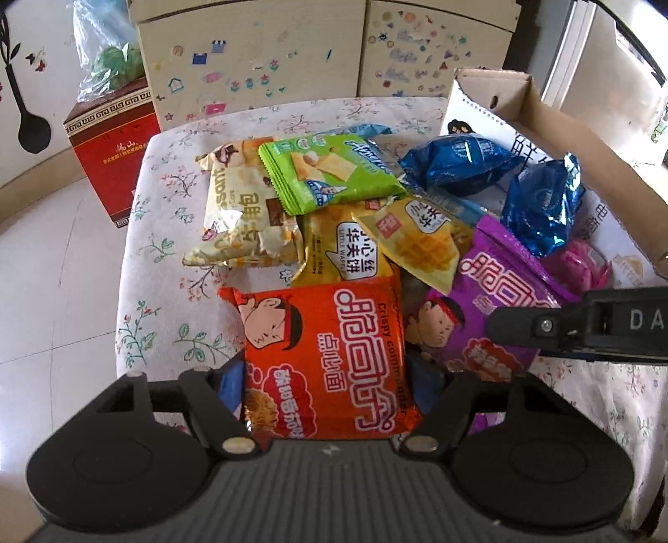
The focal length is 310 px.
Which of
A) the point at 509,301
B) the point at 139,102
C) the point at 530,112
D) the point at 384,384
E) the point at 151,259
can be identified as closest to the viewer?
the point at 384,384

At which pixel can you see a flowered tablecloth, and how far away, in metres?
(166,334), 0.171 metres

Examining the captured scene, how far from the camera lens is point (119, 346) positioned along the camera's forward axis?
0.556 feet

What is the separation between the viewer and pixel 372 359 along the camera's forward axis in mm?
131

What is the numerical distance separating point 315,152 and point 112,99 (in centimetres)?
47.2

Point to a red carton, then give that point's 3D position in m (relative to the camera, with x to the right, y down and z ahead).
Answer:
(113, 150), at (-0.412, -0.246, 0.447)

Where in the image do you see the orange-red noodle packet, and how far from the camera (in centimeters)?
(325, 355), 13.2 centimeters

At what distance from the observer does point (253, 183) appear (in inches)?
7.28

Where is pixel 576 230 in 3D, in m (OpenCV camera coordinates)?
(0.212, -0.042, 0.203)

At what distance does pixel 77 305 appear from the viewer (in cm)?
48.4

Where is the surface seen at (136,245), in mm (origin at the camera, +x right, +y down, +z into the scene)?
(-153, -27, 210)

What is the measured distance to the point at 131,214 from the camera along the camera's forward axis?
0.777 ft

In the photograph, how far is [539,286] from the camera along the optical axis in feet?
0.484

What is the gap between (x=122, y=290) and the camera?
191 mm

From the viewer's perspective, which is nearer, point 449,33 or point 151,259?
point 151,259

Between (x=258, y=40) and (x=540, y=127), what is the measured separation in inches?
15.43

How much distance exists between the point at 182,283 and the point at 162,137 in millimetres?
241

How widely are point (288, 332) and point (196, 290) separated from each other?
3.40 inches

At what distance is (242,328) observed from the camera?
17.5 cm

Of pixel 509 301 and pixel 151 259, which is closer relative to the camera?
pixel 509 301
